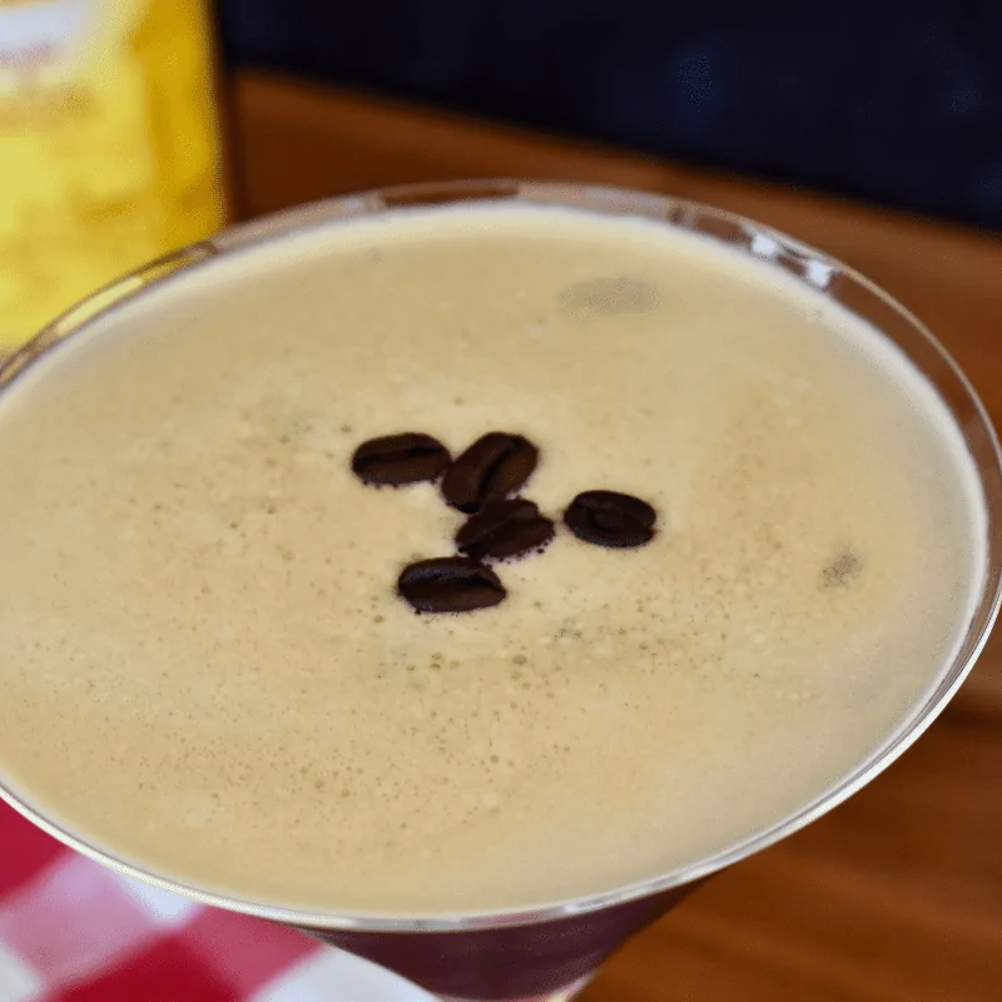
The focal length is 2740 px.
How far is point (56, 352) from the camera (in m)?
0.296
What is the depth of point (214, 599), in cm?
26.4
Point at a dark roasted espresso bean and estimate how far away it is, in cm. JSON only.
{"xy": [449, 585], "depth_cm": 26.2}
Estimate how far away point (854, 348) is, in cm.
29.3
